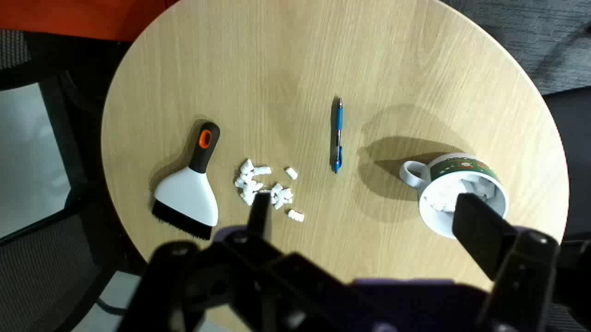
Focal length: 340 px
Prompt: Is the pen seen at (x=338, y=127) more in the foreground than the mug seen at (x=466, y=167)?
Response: no

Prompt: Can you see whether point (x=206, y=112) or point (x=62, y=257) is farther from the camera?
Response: point (x=62, y=257)

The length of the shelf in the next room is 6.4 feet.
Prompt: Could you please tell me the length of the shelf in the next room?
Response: 6.4 feet

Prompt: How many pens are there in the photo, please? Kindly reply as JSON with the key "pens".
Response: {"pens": 1}

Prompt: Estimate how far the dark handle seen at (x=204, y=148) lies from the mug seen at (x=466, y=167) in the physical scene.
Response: 43.5 centimeters

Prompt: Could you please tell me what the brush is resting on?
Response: The brush is resting on the round wooden table.

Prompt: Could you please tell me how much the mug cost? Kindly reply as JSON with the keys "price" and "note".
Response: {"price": null, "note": "The photo can't show what the mug cost."}

